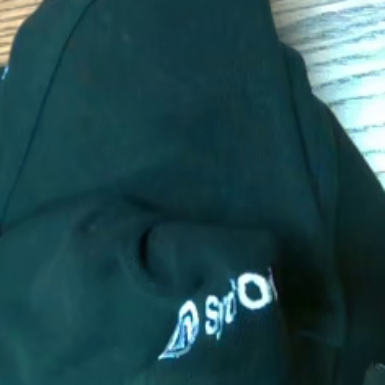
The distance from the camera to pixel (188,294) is 17.0 cm.
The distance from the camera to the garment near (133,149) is 21.0 cm.
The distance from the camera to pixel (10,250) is 22.3 cm.
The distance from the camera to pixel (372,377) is 9.3 cm.
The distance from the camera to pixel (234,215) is 19.6 cm.
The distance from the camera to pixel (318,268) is 18.6 cm.
